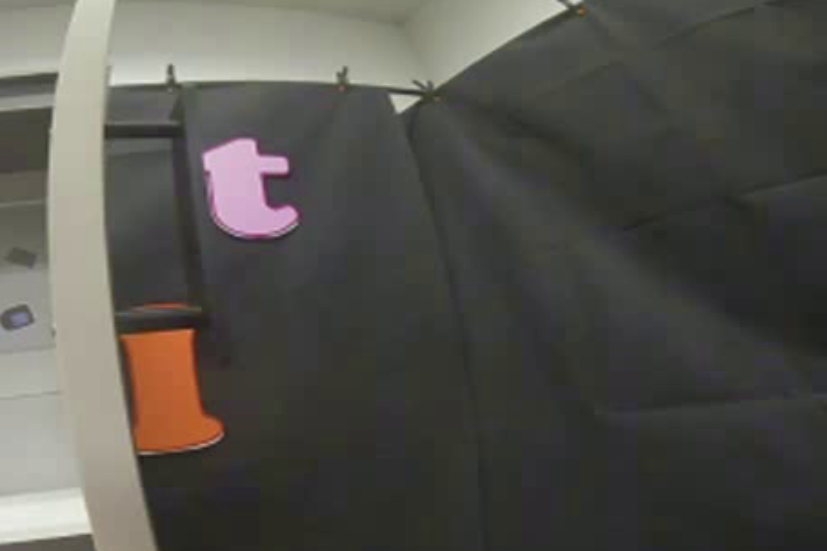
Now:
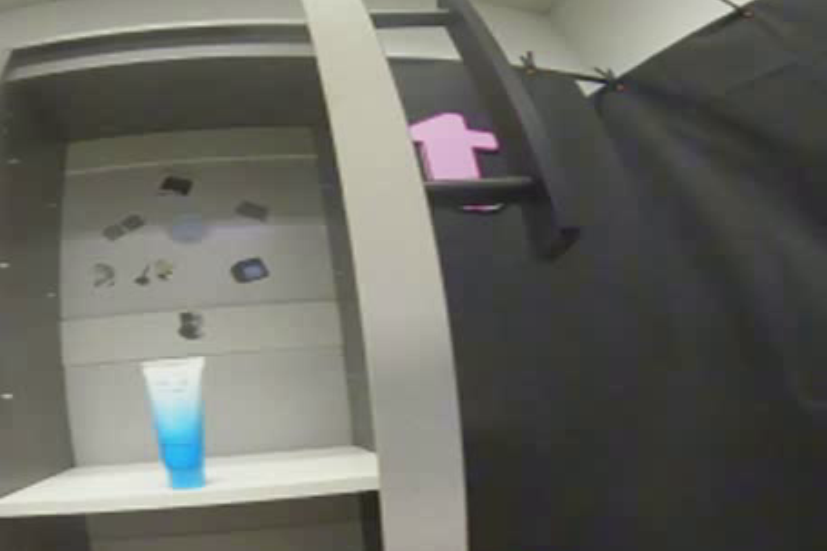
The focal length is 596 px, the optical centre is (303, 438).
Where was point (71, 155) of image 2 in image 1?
out of view
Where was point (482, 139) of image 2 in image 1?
[273, 163]
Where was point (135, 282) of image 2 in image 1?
out of view
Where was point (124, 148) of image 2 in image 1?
out of view
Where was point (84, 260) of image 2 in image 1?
out of view
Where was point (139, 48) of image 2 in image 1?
out of view
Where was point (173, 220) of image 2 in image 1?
out of view
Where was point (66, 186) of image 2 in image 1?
out of view
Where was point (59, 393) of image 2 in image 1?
out of view
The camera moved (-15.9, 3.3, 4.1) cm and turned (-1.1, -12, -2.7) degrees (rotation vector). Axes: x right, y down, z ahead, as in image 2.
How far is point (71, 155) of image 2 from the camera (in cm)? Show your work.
Match in image 1: out of view, so can't triangulate
Depth ≈ 75.5 cm
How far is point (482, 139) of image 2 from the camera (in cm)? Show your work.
Match in image 1: (273, 163)
Lens distortion: too large to triangulate
Depth ≈ 94.8 cm
